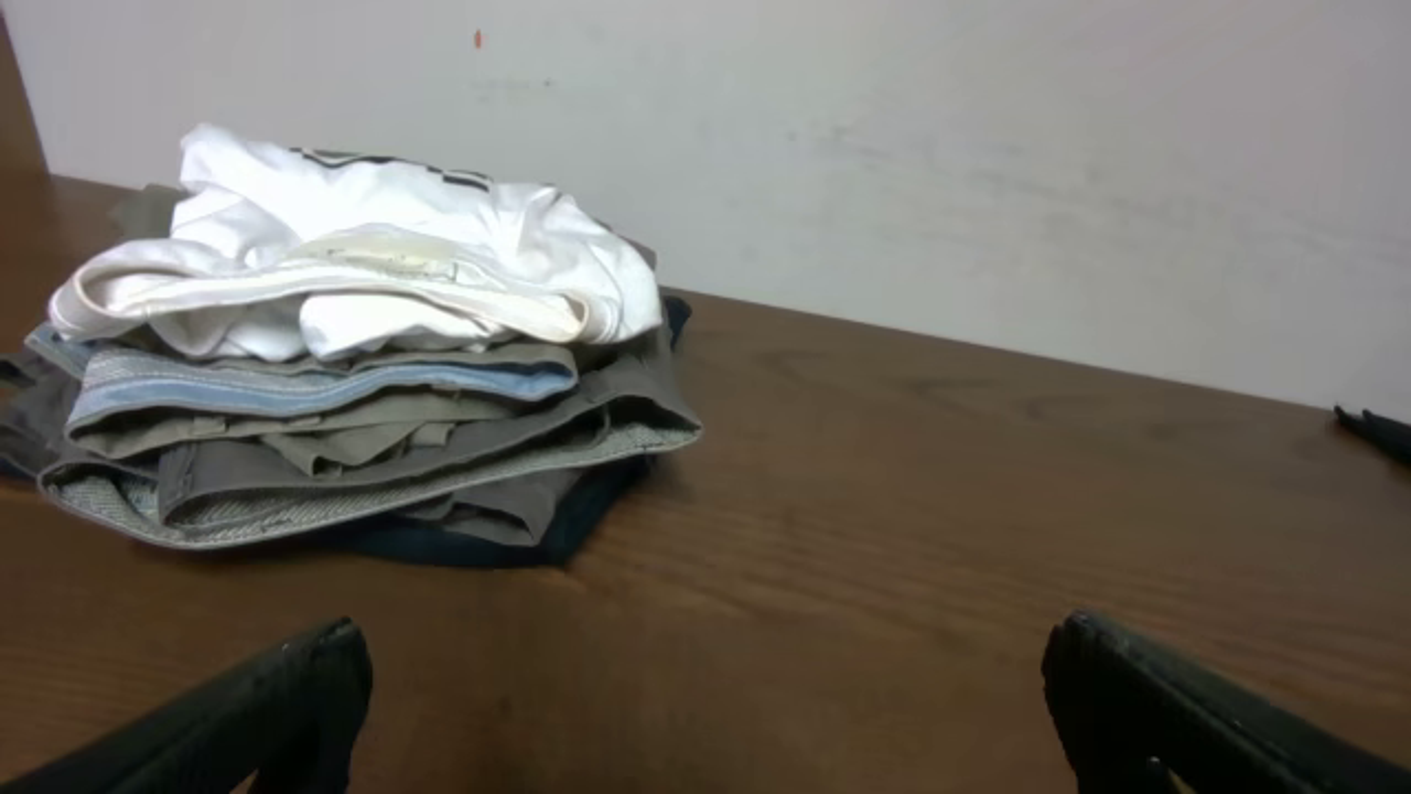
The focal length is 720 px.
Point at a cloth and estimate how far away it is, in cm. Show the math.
Pixel: (336, 256)
Edge pixels: (171, 237), (657, 309)
Size in pixels = √((657 - 171)² + (309 - 237)²) = 491 px
Actual size ≈ 21.7 cm
Depth = focal length · actual size / size in pixels = 720 · 21.7 / 491 = 31.8 cm
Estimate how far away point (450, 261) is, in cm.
32.8
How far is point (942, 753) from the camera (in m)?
0.281
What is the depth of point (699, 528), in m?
0.367
